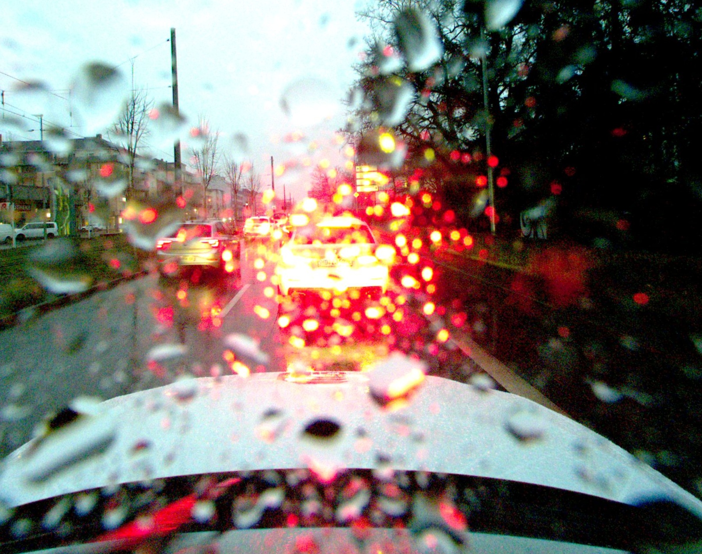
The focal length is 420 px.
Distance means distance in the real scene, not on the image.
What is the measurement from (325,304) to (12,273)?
32.3 ft

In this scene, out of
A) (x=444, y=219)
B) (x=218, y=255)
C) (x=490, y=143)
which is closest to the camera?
(x=218, y=255)

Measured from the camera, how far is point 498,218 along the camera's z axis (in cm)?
1442

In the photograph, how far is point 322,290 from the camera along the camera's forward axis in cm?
648

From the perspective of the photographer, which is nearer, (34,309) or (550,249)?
(34,309)

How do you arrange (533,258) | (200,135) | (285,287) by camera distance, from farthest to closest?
(200,135) → (533,258) → (285,287)

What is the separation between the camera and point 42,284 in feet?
26.4

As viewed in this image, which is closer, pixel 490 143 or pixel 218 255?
pixel 218 255

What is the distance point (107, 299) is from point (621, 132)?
951 cm

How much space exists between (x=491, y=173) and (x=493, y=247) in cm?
407

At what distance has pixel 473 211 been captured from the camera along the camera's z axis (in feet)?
55.2

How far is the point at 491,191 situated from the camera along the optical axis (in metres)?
12.4

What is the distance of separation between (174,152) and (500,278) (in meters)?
15.0

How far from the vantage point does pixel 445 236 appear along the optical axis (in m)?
14.8

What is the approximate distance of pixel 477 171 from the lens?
14871 mm

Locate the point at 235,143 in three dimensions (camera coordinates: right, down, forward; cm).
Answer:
(-933, -1063, 3234)

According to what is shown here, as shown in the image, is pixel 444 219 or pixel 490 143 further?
pixel 444 219

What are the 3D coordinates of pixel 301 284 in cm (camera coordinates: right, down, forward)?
(-77, 10, 643)

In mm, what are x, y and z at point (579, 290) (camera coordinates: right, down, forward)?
(3822, 171, 7780)

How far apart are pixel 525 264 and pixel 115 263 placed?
1157cm

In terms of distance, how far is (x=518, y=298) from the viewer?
26.1 feet

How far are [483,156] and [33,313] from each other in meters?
13.5

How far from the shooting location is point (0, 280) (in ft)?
31.6
